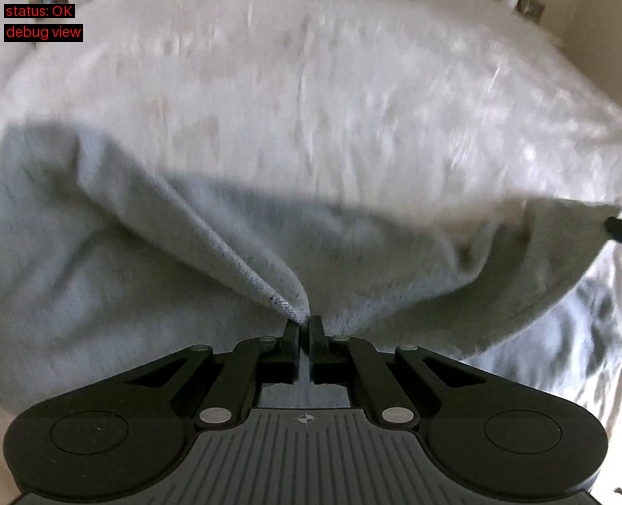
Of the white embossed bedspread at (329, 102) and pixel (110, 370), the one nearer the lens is pixel (110, 370).
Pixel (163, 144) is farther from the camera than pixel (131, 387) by 10.6 inches.
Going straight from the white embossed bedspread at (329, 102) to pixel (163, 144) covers 8.8 inches.
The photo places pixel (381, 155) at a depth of 14.0 inches.
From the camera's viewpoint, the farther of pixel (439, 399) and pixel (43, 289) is pixel (43, 289).
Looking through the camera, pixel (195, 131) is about 13.6 inches away.
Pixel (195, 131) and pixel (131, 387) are 13.8 inches apart.
